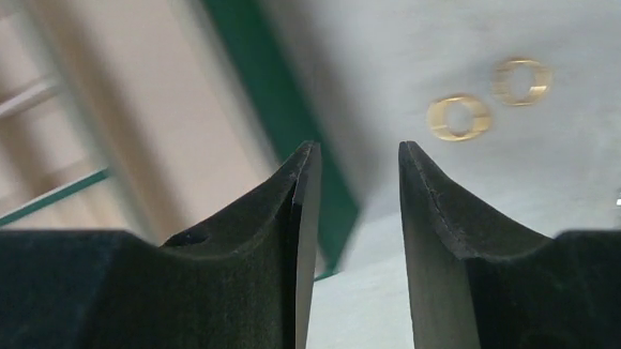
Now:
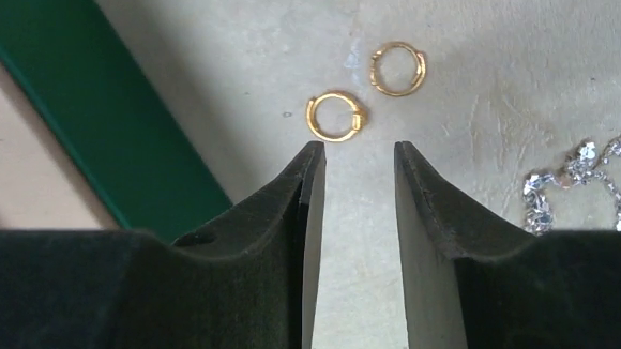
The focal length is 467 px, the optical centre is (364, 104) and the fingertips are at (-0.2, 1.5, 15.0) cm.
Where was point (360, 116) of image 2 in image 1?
[481, 119]
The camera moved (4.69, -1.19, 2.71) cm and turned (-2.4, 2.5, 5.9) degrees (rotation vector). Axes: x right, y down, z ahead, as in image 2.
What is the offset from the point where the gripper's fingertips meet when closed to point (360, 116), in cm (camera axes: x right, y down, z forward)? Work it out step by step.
Match in image 1: (481, 119)
Lens distortion: small
Corrected for the turn = (481, 119) rotated by (2.4, -2.5, -5.9) degrees = (460, 88)
Shift in x = 460 − 360 = 100 px
Pixels from centre = 460 − 364 = 96 px
Depth = (focal length × move right − pixels from centre × move ahead) / shift = (467 × 4.69 − 96 × 2.71) / 100 = (2190.23 − 260.16) / 100 = 1930.07 / 100 = 19.3 cm
Right of the camera = (x − centre x) × depth / focal length = (360 − 364) × 19.3 / 467 = -0.2 cm
Down from the camera = (y − centre y) × depth / focal length = (116 − 104) × 19.3 / 467 = 0.5 cm
Offset = (right, down, depth) − fingertips = (-0.2, 0.5, 19.3) − (-0.2, 1.5, 15.0) = (0.0, -1.0, 4.3) cm
Would the fingertips close on that exact spot? no
